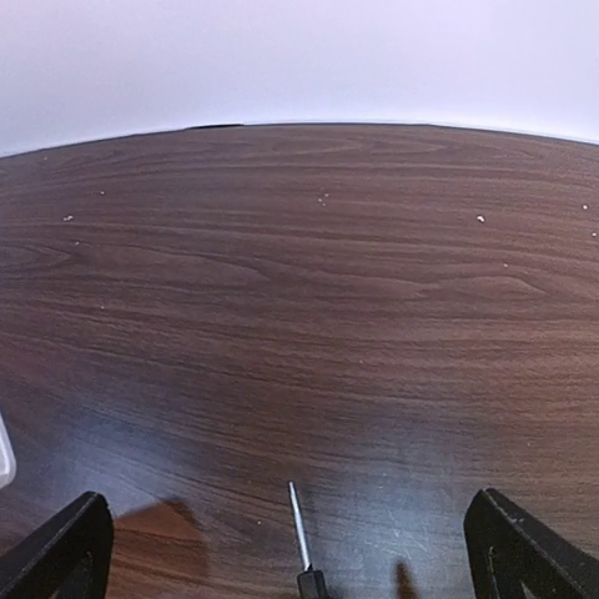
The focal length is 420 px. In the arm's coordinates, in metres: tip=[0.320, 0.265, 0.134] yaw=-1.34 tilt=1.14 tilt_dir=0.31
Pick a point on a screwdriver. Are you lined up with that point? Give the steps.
Screwdriver: pixel (311, 579)
Spot straight below the gripper: (335, 563)
Offset right in the picture: about -0.011 m
Offset up in the picture: about -0.009 m
Picture right, in the arm's axes = (cos(yaw), sin(yaw)) = (cos(-1.34), sin(-1.34)) = (0.229, -0.973)
Picture up, in the arm's axes = (-sin(yaw), cos(yaw)) = (0.973, 0.229)
Move = offset right * picture right + offset up * picture up = -0.011 * (0.229, -0.973) + (-0.009) * (0.973, 0.229) = (-0.011, 0.009) m
New position = tip + move = (0.320, 0.265) + (-0.011, 0.009) = (0.309, 0.274) m
Length of the move = sqrt((-0.011)^2 + 0.009^2) = 0.014 m
Lined up (within 0.02 m)? 0.014 < 0.02, so yes
